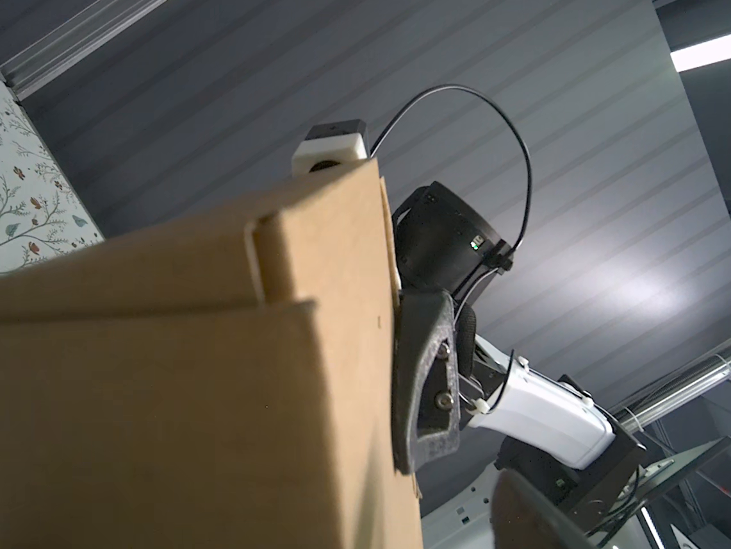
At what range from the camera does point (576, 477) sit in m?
0.466

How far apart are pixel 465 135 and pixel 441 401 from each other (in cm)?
61.4

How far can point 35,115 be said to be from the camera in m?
0.600

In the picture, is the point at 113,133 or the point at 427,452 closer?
the point at 427,452

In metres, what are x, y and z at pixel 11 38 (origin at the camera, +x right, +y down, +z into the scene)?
(-0.497, -0.310, 0.517)

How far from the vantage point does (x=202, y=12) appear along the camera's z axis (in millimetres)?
620

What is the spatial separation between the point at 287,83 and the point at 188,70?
0.522ft

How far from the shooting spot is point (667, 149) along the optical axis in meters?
0.804

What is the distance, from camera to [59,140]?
0.615m

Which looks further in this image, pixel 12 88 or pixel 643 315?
pixel 643 315

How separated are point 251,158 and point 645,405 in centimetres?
82.6

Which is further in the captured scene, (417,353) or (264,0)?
(264,0)

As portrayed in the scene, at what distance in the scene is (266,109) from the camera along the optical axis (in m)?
0.667

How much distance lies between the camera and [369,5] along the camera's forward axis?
0.666 meters

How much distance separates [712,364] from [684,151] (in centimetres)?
37.0

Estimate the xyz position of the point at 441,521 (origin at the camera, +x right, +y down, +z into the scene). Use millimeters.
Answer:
(76, 251, 505)

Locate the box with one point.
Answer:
[188,412]

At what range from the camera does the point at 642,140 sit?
2.601 feet
